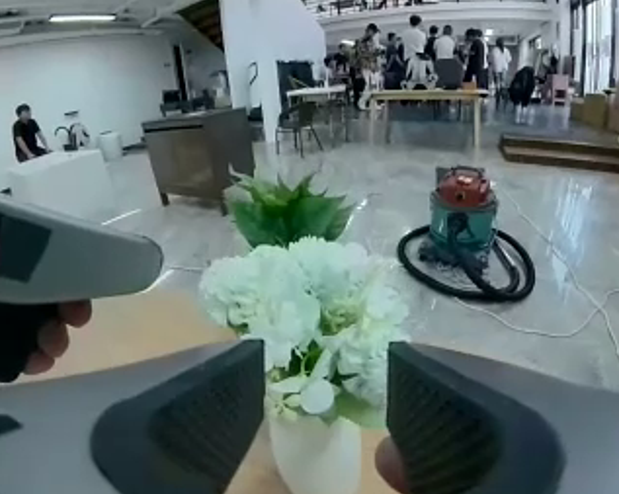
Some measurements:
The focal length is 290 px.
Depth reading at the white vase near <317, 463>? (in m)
That's 0.23 m.
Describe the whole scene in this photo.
A gripper's dark-padded jaws are positioned on either side of a vase of pale flowers on a table. Behind it is a spacious room with a shiny floor, where a vacuum cleaner stands to the right. A group of people is gathered near tables in the background, and another person is off to the left.
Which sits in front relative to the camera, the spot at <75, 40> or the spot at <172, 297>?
The nearer one is the spot at <172, 297>.
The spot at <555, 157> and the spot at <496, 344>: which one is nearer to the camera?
That would be the spot at <496, 344>.
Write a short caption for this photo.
A gripper reaches toward a floral arrangement in a large, busy indoor space.
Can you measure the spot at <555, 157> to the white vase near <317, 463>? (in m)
Looks like 3.49 m.
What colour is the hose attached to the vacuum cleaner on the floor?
The hose is black.
